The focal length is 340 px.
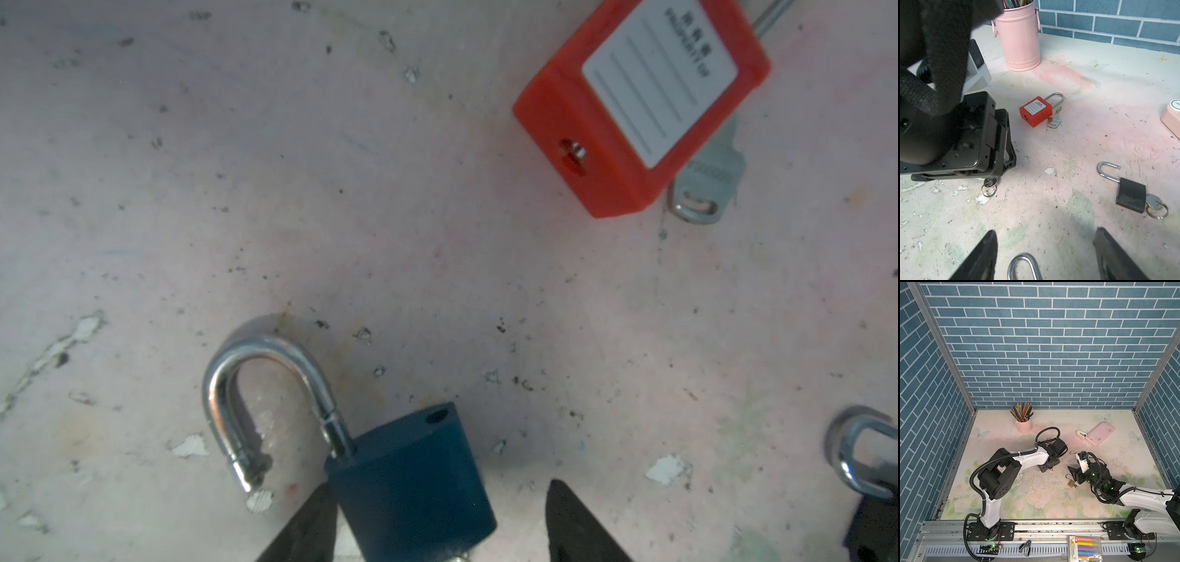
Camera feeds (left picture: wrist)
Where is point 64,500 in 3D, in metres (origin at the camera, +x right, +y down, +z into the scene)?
(-0.101, 0.053, 0.080)

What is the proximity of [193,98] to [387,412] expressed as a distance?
0.089 m

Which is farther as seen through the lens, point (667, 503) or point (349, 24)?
point (667, 503)

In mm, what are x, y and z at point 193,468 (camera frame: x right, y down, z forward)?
(-70, 47, 86)

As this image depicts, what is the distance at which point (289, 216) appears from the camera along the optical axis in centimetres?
8.6

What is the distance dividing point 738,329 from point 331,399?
13.2cm

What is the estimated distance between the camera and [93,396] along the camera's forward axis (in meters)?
0.080

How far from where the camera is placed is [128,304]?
81 millimetres

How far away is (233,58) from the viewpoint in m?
0.082

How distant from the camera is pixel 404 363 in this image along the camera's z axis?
94 mm

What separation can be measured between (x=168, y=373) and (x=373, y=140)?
3.04 inches

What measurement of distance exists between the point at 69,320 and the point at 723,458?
20.0 cm

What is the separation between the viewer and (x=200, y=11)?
0.263 feet

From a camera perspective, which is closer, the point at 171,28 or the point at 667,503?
the point at 171,28

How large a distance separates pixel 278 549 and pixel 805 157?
0.590ft

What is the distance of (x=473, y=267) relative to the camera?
0.316 feet

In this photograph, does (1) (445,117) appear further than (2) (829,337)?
No

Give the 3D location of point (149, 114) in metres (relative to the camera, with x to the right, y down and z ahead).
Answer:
(-0.071, -0.037, 0.079)

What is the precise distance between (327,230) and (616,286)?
8.7 centimetres

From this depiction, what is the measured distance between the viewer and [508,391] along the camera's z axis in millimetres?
101

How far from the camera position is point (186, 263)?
0.083 m
